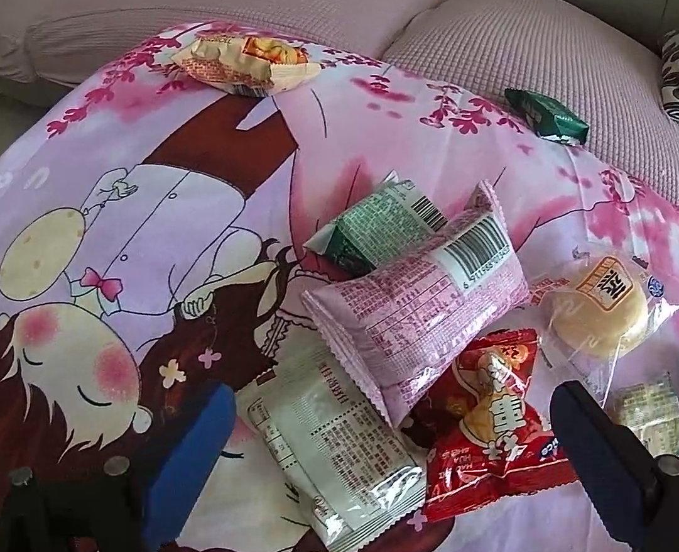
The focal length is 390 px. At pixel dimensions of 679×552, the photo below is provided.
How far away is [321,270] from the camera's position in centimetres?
19.5

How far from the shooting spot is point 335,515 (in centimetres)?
13.6

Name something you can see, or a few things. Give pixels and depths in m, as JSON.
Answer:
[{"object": "pink cartoon-print cloth", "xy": [154, 195], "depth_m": 0.199}]

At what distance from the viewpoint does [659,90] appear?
1.122 feet

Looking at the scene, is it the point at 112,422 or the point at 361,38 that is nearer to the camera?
the point at 112,422

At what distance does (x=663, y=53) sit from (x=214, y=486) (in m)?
0.760

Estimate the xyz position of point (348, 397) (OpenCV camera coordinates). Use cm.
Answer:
(0.3, 5.0, 15.4)

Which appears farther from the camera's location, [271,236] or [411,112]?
[411,112]

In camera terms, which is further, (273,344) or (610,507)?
(273,344)

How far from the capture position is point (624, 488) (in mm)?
56

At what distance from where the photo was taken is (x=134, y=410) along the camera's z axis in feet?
0.514

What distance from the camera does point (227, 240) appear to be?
194mm

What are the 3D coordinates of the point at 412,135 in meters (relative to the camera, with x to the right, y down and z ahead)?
(0.049, -0.098, 0.252)

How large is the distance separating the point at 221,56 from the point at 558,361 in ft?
0.928

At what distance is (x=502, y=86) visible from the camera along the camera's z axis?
32.4 centimetres

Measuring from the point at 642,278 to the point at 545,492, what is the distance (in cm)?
12.2

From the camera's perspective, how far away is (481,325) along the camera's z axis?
14.1 cm

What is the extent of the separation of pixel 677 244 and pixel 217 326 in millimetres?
345
